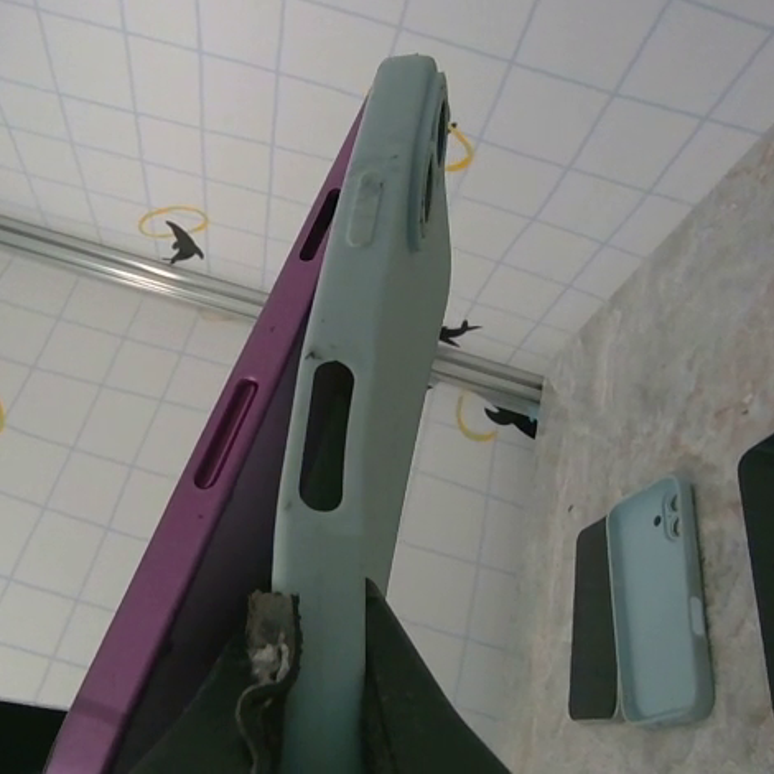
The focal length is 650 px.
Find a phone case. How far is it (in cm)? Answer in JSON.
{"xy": [652, 539], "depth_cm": 43.2}
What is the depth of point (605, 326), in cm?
64.3
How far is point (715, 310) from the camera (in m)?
0.456
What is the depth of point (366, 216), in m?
0.100
